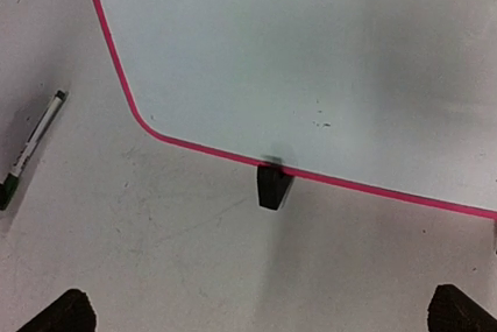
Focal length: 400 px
[INFO] marker position in the image: (32, 138)
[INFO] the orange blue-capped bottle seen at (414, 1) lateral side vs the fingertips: not in this picture
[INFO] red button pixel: can't see any red button
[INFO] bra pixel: no bra in view
